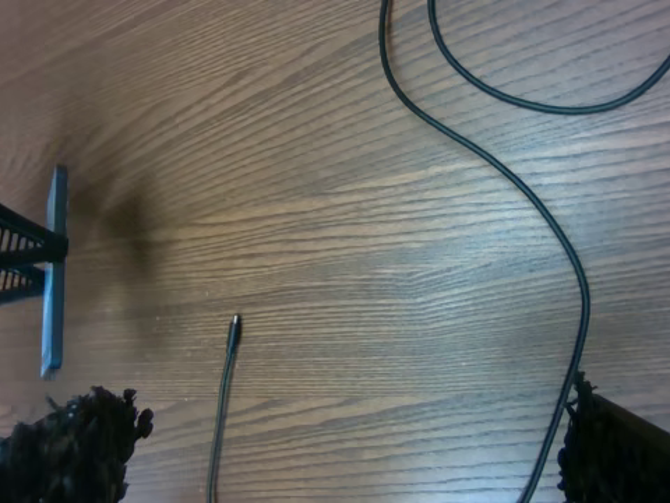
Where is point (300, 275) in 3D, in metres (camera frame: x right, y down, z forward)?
(-0.027, 0.020, 0.373)

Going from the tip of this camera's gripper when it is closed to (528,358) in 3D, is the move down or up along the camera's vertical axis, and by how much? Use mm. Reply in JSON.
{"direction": "down", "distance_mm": 37}

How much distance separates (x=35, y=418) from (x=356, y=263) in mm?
431

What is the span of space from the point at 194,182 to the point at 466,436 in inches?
12.26

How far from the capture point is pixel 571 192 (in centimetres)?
28.6

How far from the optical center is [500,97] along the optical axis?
303 millimetres

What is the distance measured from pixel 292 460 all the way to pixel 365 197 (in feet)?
0.74

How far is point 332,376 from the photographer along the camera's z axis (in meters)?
0.36

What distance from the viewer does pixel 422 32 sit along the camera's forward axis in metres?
0.33

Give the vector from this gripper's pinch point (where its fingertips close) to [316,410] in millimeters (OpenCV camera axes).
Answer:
(-19, 94, 273)

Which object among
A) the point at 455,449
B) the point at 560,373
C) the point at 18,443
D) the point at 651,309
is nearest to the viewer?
the point at 18,443

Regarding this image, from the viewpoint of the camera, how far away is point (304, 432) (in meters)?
0.37

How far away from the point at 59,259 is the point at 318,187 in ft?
0.65

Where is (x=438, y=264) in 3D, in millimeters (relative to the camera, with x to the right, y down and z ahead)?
(75, 10, 324)

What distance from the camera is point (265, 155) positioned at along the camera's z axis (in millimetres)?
386

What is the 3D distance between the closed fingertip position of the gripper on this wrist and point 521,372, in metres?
0.24

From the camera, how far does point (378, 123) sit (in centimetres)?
34.2

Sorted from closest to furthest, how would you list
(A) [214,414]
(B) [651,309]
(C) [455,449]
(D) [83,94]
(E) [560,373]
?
(B) [651,309] < (E) [560,373] < (C) [455,449] < (A) [214,414] < (D) [83,94]

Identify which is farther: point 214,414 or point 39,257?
point 214,414

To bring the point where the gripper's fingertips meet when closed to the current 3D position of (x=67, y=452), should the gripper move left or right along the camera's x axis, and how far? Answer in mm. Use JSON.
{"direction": "left", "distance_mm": 48}

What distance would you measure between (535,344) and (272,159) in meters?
0.25

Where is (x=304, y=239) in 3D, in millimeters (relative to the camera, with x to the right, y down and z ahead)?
(-24, -10, 370)

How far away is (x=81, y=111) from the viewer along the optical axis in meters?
0.48

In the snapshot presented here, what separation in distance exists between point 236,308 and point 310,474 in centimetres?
15.1

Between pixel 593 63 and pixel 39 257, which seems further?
pixel 39 257

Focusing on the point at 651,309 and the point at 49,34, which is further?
the point at 49,34

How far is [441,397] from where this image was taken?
32.4cm
